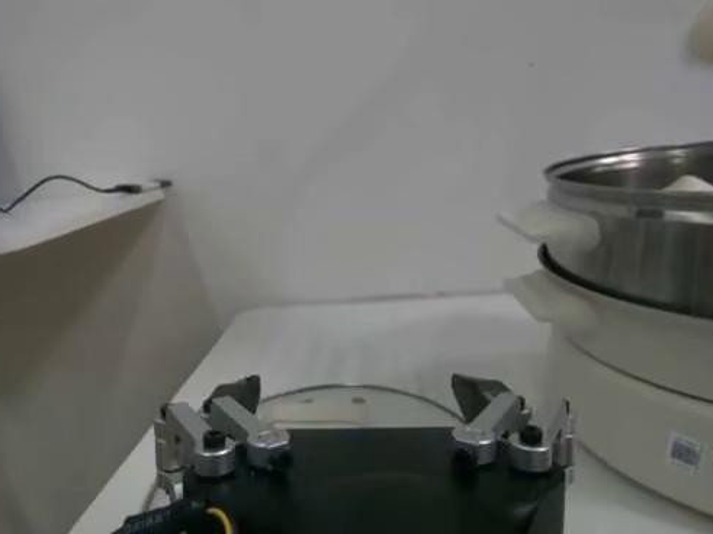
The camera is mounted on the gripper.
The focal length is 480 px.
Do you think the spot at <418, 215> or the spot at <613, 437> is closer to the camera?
The spot at <613, 437>

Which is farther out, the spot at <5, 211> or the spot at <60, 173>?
The spot at <60, 173>

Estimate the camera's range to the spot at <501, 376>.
0.518 m

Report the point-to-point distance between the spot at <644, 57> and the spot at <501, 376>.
0.461 m

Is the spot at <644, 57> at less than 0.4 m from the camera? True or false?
False

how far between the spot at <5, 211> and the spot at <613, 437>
0.750 m

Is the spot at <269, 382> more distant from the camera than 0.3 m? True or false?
True

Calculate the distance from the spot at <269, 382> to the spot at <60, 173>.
0.522 m

